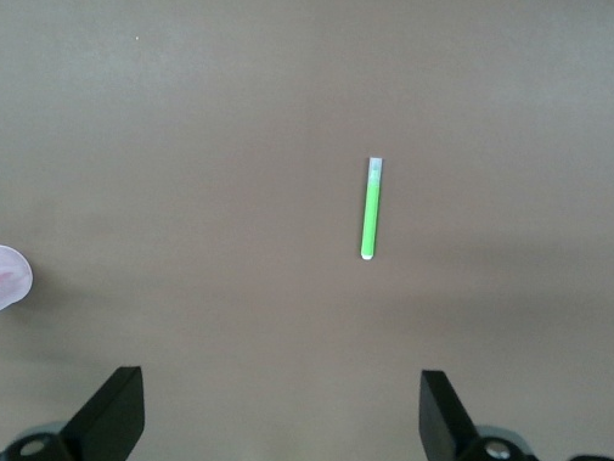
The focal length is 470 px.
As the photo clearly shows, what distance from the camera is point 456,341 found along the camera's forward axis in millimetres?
638

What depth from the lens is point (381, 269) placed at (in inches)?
24.35

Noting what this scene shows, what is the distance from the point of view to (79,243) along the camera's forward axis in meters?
0.624

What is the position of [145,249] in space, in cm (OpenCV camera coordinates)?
(-21.2, 2.5, 62.3)

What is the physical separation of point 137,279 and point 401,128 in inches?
15.59

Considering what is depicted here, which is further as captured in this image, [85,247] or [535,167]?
[85,247]

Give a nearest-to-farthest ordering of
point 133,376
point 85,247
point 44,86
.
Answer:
point 133,376 < point 44,86 < point 85,247

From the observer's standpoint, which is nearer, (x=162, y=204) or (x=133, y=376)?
(x=133, y=376)

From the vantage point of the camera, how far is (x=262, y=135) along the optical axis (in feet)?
1.915

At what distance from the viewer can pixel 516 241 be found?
604 millimetres

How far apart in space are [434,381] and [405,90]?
19.09 inches

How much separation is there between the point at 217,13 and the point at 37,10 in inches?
8.58

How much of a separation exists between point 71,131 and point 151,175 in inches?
4.45

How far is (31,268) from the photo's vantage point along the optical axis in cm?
63.4

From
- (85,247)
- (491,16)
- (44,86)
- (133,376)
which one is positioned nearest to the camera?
(133,376)

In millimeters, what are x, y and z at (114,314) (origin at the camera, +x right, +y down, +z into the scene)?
(-260, 113, 646)

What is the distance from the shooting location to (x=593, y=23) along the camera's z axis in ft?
1.773

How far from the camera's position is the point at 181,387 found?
2.193 feet

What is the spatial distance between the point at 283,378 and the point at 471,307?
0.273m

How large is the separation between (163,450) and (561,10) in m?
0.787

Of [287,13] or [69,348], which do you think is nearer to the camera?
[287,13]

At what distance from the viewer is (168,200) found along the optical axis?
606mm

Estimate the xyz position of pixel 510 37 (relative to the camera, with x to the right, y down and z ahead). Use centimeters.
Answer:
(24.4, -23.3, 54.7)
